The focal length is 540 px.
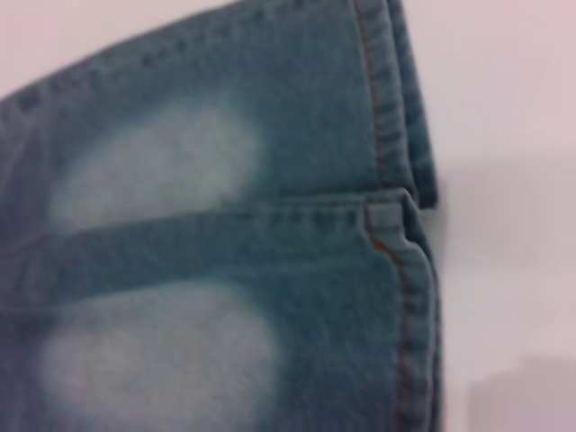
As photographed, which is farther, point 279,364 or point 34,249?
point 34,249

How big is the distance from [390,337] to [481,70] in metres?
0.131

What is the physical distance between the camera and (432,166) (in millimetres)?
258

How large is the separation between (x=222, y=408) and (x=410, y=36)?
0.701ft

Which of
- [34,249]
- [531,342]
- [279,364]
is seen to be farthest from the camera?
[34,249]

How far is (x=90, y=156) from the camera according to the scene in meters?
0.383

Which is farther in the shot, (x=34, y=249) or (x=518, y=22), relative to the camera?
(x=34, y=249)

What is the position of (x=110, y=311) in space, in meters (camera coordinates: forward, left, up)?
(0.335, 0.112, -0.057)

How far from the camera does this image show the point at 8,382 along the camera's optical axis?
0.368m

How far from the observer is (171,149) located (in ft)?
1.139

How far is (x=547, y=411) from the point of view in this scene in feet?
0.698

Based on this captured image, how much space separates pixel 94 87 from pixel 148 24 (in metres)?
0.060

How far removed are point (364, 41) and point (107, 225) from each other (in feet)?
0.649

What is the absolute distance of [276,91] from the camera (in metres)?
0.316

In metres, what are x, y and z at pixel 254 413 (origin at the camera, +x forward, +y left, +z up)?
(0.272, 0.020, -0.097)

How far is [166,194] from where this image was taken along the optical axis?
339 mm

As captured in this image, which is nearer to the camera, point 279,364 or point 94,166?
point 279,364

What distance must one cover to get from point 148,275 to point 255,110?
0.114 metres

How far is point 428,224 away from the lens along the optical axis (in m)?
0.253

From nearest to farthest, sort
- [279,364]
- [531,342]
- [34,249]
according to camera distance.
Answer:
1. [531,342]
2. [279,364]
3. [34,249]

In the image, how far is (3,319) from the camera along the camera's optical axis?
0.381m

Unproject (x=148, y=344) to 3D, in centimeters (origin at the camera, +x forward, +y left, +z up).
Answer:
(31.6, 8.4, -7.3)

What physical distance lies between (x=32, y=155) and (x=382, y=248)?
11.91 inches
